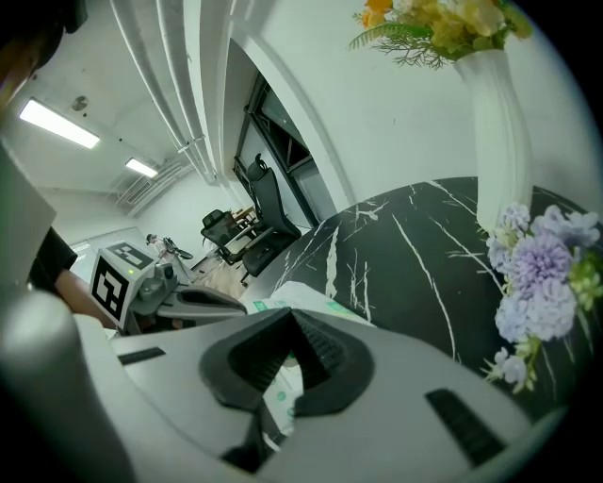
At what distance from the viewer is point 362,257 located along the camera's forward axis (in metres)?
0.241

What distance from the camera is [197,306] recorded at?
5.53 inches

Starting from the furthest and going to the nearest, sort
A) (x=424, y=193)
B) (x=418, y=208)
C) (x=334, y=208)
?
1. (x=334, y=208)
2. (x=424, y=193)
3. (x=418, y=208)

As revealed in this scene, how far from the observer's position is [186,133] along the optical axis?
1.304 m

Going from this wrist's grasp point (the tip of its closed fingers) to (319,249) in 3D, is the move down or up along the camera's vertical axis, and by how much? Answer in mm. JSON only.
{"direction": "up", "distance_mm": 33}

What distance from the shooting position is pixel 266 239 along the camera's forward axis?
1.016m

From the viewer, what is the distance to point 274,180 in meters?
1.006

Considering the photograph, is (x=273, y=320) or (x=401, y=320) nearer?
(x=273, y=320)

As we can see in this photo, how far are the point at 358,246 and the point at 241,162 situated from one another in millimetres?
3242

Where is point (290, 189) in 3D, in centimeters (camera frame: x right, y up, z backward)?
(-5.1, 62.6, -165.2)

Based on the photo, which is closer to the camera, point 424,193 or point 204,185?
point 424,193

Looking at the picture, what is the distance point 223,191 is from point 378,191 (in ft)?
14.363

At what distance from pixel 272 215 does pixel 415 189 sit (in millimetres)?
1089

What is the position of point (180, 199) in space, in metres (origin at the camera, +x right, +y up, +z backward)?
(-3.407, 1.239, -3.474)

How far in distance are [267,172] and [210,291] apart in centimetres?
106.6

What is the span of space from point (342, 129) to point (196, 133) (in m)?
1.954

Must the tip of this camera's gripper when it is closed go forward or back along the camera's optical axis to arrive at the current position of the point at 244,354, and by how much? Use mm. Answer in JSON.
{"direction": "back", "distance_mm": 50}

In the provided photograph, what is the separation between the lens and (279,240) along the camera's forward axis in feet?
3.964

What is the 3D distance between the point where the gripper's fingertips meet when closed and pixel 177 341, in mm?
77

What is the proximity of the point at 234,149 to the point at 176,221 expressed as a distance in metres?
2.962

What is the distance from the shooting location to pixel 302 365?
8.4 cm

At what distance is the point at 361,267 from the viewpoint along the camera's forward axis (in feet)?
0.734

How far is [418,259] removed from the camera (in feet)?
0.557

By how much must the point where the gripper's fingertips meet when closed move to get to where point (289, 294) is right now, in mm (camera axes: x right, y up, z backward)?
(0, -21, -82)

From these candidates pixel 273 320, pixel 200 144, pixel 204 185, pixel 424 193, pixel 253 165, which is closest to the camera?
pixel 273 320

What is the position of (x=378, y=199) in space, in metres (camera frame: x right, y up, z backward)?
(0.251, 0.125, -0.383)

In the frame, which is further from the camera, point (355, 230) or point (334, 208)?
point (334, 208)
